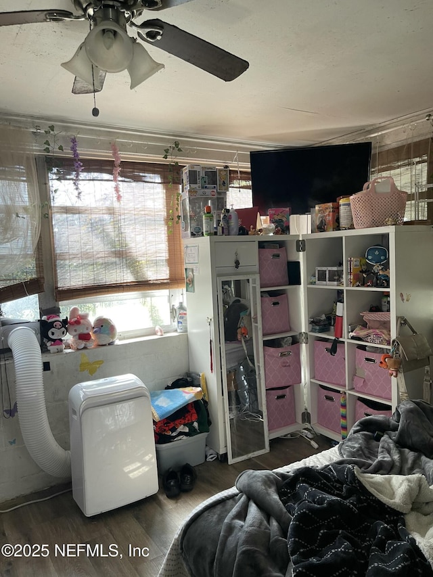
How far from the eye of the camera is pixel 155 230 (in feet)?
11.2

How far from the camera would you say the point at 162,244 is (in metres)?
3.45

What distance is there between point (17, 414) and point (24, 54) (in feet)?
6.78

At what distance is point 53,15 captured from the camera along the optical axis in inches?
52.5

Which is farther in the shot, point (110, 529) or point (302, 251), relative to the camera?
point (302, 251)

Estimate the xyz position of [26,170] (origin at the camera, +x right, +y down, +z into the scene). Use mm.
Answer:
(-1204, -747, 2756)

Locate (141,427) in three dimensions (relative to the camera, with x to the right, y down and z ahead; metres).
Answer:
(-0.46, 0.85, 2.65)

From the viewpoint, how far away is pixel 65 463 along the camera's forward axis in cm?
277

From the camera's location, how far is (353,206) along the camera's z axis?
9.59 feet

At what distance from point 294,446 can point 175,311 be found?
1398 millimetres

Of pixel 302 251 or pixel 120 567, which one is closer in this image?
pixel 120 567

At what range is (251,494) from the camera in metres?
1.63

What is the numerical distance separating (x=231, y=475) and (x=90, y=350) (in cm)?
129

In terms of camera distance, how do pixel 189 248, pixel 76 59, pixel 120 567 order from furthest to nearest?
pixel 189 248 → pixel 120 567 → pixel 76 59

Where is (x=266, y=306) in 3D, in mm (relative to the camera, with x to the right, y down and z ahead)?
(386, 140, 3326)

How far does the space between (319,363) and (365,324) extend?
1.66 ft

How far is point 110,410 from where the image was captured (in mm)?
2549

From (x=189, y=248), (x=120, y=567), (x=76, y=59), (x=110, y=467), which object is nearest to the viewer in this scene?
(x=76, y=59)

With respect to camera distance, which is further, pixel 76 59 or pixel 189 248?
pixel 189 248

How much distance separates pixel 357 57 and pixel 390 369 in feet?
5.80

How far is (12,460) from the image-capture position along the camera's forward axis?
109 inches

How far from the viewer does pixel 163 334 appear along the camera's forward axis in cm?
342

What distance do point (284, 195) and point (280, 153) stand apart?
13.8 inches
